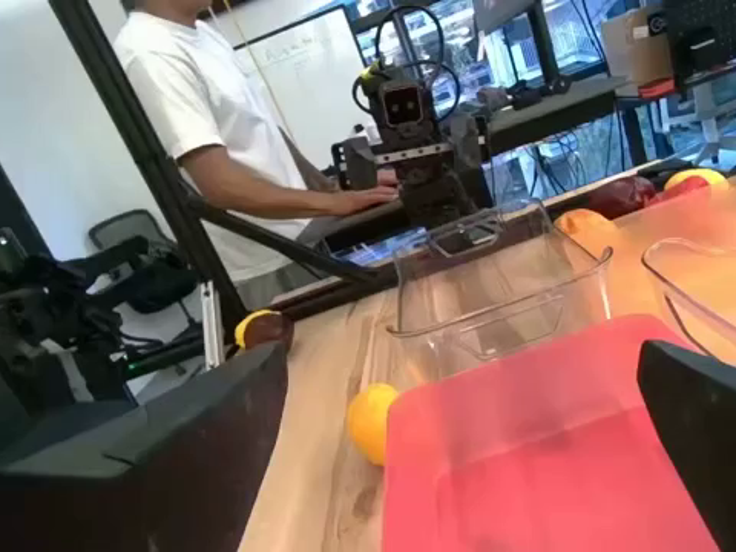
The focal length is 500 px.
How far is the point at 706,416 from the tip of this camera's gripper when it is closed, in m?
0.045

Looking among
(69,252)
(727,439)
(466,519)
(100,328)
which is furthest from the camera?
(69,252)

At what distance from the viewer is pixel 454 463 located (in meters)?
0.351

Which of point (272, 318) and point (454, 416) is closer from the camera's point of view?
point (454, 416)

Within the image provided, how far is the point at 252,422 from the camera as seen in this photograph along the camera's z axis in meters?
0.091

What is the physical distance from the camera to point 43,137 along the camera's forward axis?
3.317 metres

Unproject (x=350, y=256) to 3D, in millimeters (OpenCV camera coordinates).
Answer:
(-36, -44, 1153)

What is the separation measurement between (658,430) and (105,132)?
3798mm

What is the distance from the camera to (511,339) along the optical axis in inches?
13.52

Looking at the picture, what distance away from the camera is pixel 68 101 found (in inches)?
129.26

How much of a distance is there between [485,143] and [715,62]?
2.070 meters

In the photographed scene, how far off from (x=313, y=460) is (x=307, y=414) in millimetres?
83

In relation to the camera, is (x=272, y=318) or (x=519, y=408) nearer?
(x=519, y=408)

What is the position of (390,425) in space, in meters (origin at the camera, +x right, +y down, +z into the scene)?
(0.015, 0.097, 0.324)

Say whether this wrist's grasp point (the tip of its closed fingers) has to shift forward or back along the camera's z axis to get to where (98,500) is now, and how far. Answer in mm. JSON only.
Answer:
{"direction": "back", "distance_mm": 50}

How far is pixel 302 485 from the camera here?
41.0 cm

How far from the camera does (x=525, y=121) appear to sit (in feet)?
3.261

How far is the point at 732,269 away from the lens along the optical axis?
43.2 centimetres

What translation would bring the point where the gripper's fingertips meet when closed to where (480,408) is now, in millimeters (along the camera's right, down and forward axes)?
(54, 72, 228)

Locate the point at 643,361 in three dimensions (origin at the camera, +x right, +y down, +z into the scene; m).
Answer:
(0.060, 0.018, 0.101)

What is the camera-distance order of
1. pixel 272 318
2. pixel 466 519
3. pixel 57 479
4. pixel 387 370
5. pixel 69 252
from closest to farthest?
pixel 57 479, pixel 466 519, pixel 387 370, pixel 272 318, pixel 69 252

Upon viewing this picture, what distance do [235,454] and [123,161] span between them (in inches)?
148.12

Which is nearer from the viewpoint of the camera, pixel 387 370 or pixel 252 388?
pixel 252 388

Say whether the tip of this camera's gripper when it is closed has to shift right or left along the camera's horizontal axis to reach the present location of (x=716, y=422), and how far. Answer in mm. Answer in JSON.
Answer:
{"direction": "right", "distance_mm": 34}

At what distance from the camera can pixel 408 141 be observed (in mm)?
578

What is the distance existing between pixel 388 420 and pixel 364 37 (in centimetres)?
321.9

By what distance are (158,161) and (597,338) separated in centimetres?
65.2
